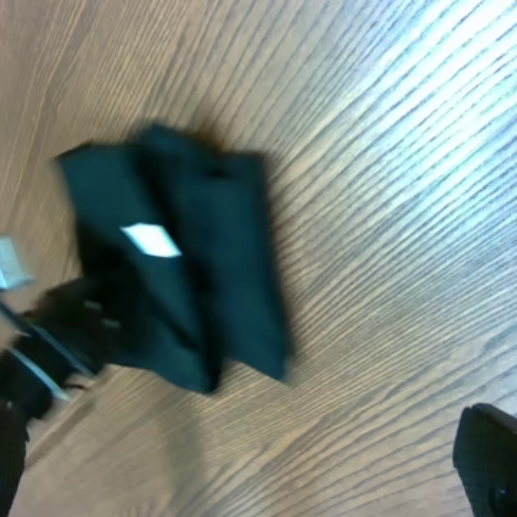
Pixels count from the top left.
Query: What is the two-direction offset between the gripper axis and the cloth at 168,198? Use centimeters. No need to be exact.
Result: Left 6 centimeters, then down 4 centimeters
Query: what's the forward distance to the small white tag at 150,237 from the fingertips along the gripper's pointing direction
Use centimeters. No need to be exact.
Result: 27 centimeters
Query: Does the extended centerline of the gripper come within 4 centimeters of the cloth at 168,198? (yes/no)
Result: No
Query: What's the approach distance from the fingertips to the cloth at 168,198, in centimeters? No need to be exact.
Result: 28 centimeters
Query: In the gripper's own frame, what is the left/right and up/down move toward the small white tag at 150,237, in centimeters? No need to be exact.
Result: Left 7 centimeters, then down 7 centimeters
